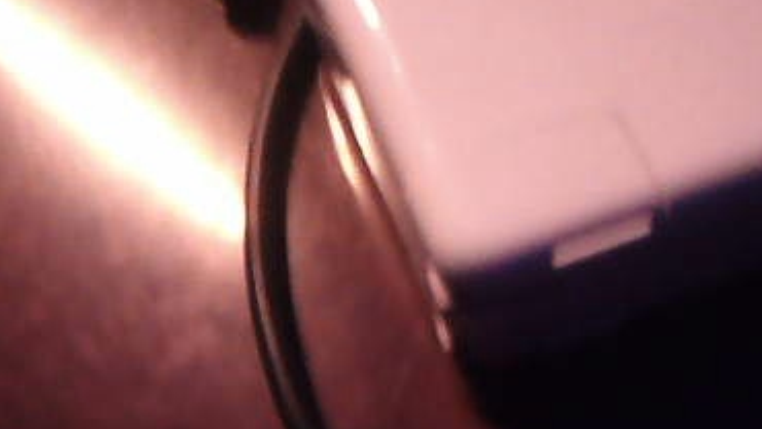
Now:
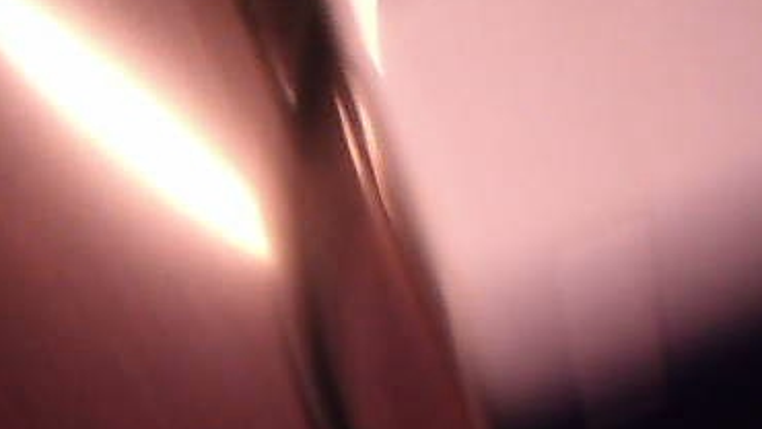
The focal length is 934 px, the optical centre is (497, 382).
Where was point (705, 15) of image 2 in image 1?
out of view
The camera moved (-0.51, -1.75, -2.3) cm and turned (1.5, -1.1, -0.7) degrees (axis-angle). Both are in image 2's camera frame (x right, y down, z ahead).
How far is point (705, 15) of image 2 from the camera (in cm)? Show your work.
Match in image 1: out of view, so can't triangulate
Estimated depth ≈ 16.0 cm
